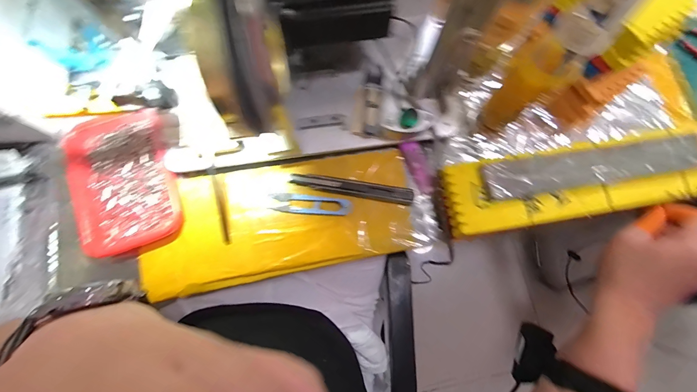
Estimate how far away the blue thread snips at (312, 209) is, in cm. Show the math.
Edges: (270, 197), (352, 205)
True span parallel to the image plane ≈ 9.7 cm
Span in the image = √((352 - 270)² + (205 - 197)²) = 82 px
Focal length ≈ 310 px
Depth = focal length · true span / span in the image = 310 · 9.7 / 82 = 36.7 cm
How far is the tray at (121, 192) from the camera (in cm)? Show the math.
Edges: (109, 114), (134, 250)
True span parallel to the image plane ≈ 16.1 cm
Span in the image = √((134 - 109)² + (250 - 114)²) = 138 px
Depth = focal length · true span / span in the image = 310 · 16.1 / 138 = 36.2 cm
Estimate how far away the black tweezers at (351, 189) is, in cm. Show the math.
Edges: (290, 178), (413, 197)
True span parallel to the image plane ≈ 14.9 cm
Span in the image = √((413 - 290)² + (197 - 178)²) = 124 px
Depth = focal length · true span / span in the image = 310 · 14.9 / 124 = 37.2 cm
